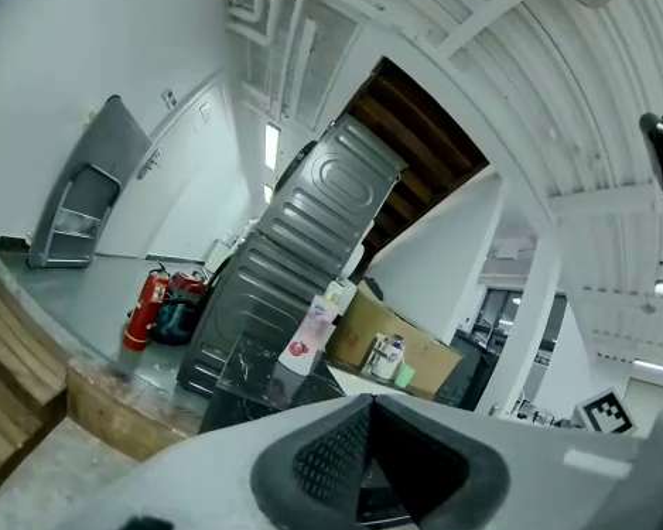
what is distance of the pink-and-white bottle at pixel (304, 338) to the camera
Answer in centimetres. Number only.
48.3
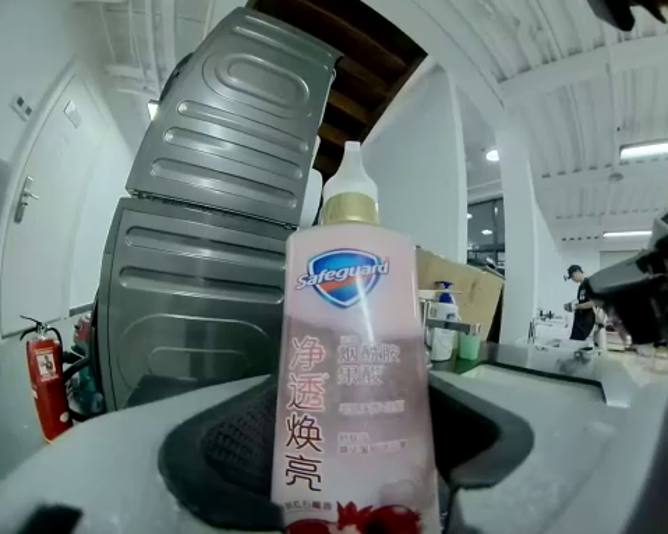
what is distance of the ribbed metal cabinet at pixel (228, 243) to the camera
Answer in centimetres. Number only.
50.7
